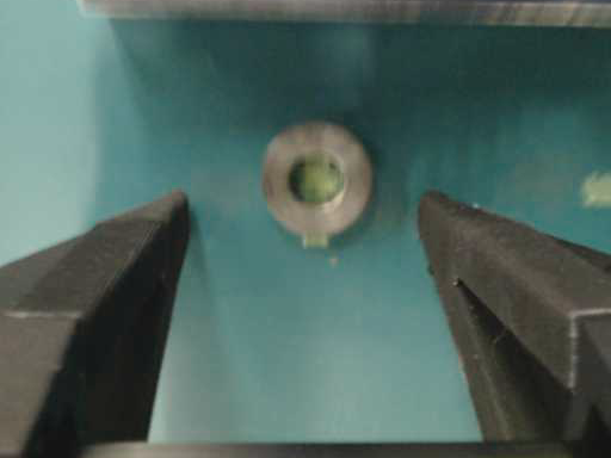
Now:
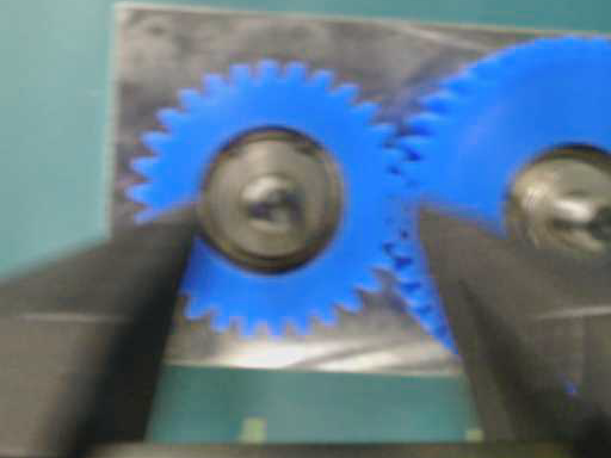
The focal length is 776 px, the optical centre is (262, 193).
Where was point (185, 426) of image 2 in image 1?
[215, 141]
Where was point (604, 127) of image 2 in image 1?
out of view
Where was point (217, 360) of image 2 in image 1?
[259, 2]
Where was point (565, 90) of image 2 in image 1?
out of view
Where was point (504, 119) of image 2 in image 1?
out of view
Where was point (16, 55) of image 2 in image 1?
out of view
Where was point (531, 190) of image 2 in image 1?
out of view
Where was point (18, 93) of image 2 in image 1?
out of view
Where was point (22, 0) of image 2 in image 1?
out of view
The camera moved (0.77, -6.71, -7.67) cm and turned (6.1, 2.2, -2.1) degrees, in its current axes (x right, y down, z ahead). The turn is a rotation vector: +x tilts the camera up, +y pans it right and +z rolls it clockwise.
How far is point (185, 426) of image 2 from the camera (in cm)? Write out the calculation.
Same point in image 1: (215, 141)
Lens distortion: small
With the camera's turn undone = (215, 141) rotated by (-6.1, -2.2, 2.1) degrees = (186, 221)
Parallax in y = 221 - 426 = -205 px
Pixels from centre = 221 - 193 = 28 px
Depth = (focal length * move down - pixels from centre * move ahead) / parallax = (776 * (-6.71) - 28 * (-7.67)) / (-205) = (-5206.96 - (-214.76)) / (-205) = -4992.2 / (-205) = 24.4 cm
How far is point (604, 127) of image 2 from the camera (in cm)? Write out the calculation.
Same point in image 1: out of view, so can't triangulate
Depth: about 17.8 cm
